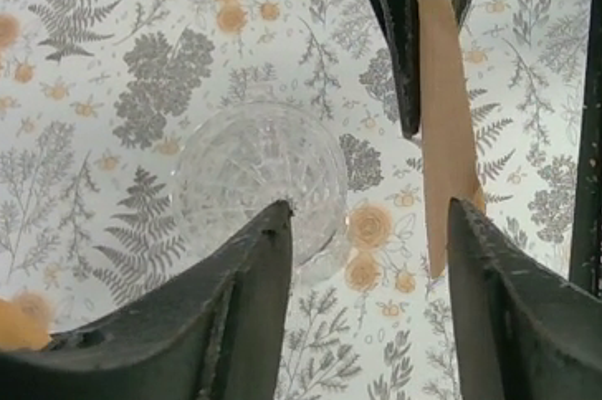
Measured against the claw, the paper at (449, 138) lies right.
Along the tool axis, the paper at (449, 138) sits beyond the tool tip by 0.030 meters.
